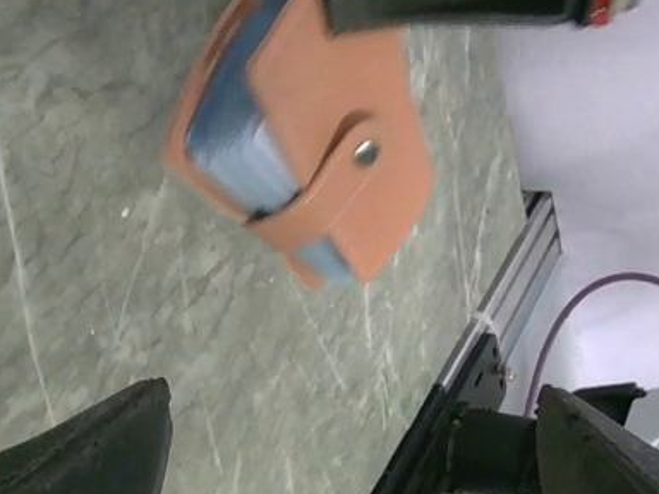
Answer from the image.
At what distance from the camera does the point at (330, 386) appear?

about 421 millimetres

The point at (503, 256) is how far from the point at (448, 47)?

about 193 millimetres

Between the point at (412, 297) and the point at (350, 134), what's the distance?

about 284 millimetres

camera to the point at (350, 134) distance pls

about 230 millimetres

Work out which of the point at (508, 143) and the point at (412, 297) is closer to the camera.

the point at (412, 297)

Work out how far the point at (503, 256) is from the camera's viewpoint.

about 634 millimetres

